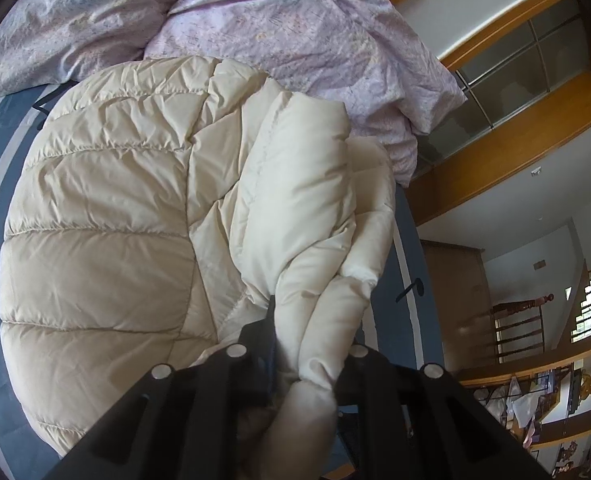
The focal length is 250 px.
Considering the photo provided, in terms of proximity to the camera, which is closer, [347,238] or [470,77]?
[347,238]

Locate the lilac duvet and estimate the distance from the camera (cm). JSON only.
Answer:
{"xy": [320, 34], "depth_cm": 24.4}

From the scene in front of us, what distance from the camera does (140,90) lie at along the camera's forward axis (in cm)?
16.1

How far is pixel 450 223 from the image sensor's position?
1684 millimetres

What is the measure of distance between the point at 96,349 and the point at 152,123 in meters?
0.174

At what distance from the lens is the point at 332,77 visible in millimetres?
302

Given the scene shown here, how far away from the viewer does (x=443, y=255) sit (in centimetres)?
248.3

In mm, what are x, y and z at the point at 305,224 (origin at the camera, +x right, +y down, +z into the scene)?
(4, -6, 100)

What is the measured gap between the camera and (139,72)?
6.20 inches

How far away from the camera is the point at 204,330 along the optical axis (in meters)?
0.155

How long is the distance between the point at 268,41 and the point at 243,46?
3.4 centimetres

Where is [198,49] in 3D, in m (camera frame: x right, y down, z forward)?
(-0.133, -0.260, 0.246)

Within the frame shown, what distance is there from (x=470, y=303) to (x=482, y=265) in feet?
3.834

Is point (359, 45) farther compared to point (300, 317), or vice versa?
point (359, 45)

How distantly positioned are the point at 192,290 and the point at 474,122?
1624mm

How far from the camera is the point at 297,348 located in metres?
0.080

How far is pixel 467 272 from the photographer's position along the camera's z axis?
9.160 ft

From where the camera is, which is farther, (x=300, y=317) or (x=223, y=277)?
(x=223, y=277)
